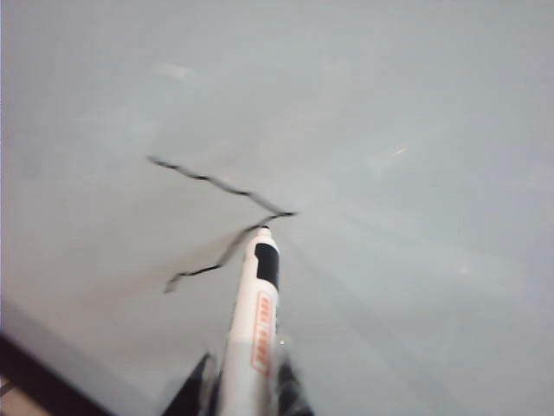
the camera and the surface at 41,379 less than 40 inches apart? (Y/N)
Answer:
Y.
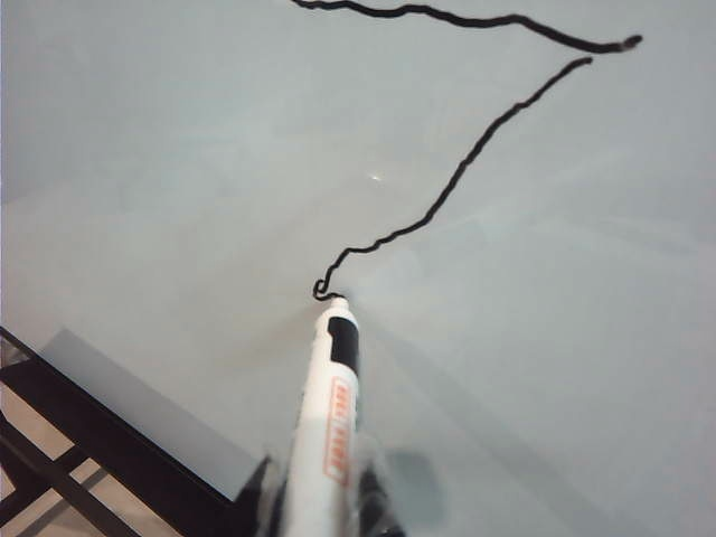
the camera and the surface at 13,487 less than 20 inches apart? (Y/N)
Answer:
N.
